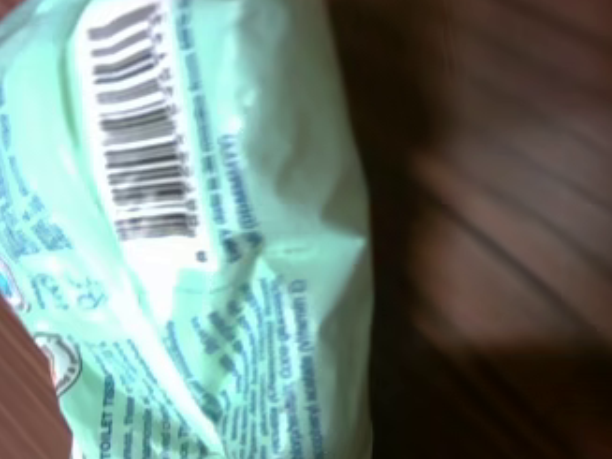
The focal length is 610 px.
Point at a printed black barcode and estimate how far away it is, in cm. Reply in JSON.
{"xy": [145, 173], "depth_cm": 8.0}
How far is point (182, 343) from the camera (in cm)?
8.8
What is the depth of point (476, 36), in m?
0.086
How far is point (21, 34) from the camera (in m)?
0.091
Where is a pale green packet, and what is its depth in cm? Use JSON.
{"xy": [124, 124], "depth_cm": 7.9}
